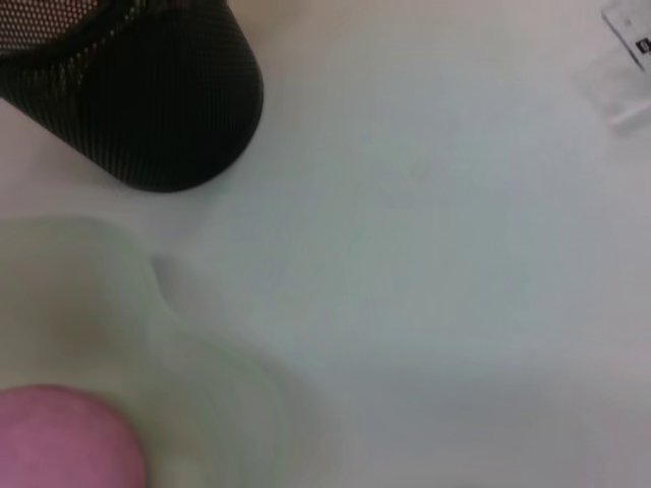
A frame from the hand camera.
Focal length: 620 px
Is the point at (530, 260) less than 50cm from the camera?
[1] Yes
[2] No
1
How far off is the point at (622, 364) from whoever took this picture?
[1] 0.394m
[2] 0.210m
2
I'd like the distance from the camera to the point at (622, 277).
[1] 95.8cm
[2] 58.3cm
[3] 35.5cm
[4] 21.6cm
4
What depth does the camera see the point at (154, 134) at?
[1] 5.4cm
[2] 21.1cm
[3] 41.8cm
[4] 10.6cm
2
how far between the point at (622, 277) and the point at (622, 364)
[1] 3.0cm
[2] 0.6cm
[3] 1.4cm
1
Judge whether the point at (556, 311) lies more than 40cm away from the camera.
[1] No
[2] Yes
1
